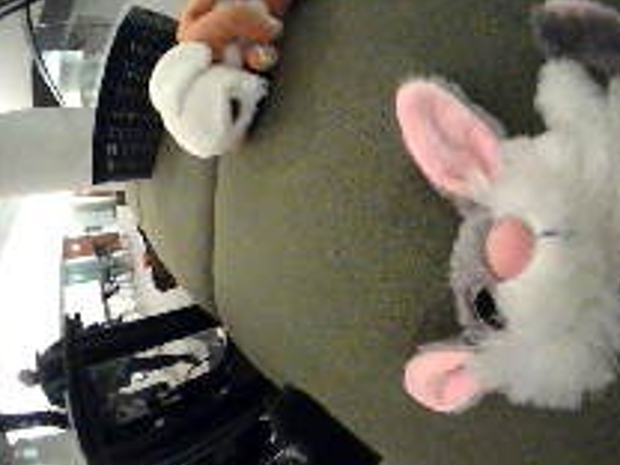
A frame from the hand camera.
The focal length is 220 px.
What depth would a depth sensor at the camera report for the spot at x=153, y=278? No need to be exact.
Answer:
121 centimetres.
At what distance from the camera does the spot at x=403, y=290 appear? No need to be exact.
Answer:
13 centimetres.
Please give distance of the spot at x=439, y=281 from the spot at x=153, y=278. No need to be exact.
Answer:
153 centimetres.
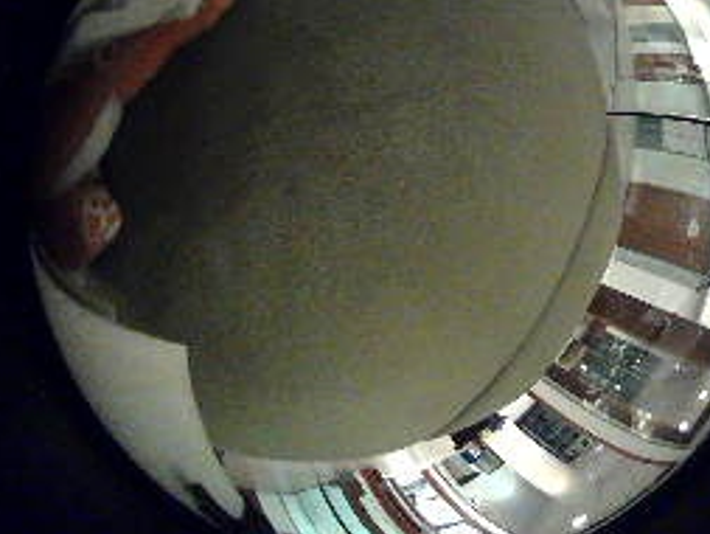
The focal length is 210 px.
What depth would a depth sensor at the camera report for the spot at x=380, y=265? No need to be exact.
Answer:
11 centimetres.
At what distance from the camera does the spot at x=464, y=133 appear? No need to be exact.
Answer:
8 centimetres.
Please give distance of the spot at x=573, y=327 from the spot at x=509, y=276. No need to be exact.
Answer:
65 centimetres.
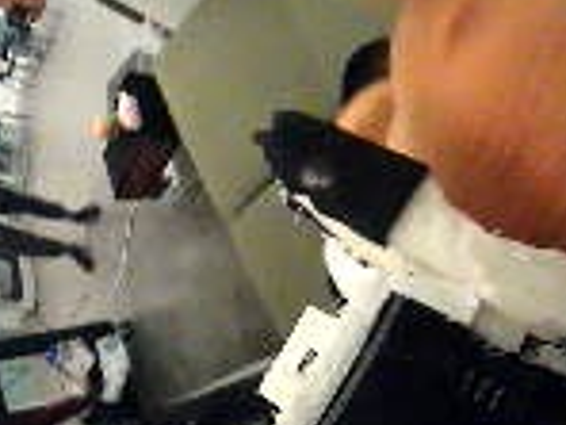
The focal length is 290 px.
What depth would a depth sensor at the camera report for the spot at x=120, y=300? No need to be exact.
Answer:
150 centimetres.
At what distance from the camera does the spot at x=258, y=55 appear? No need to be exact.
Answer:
54 centimetres.
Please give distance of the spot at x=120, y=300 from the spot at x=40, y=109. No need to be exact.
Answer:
338 centimetres.
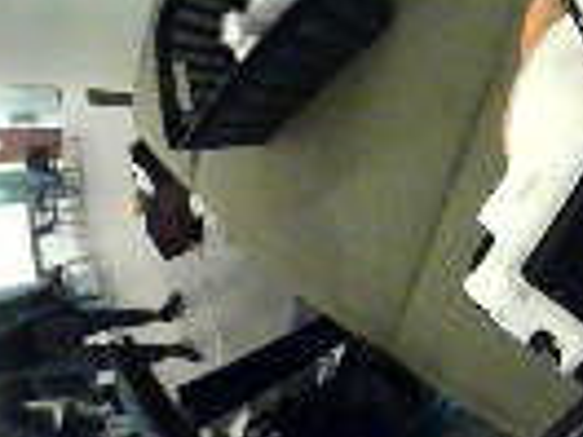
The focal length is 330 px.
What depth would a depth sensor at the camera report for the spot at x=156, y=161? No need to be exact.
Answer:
144 centimetres.
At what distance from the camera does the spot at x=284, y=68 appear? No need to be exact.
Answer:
37 centimetres.
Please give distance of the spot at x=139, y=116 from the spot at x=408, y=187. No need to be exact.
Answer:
102 centimetres.
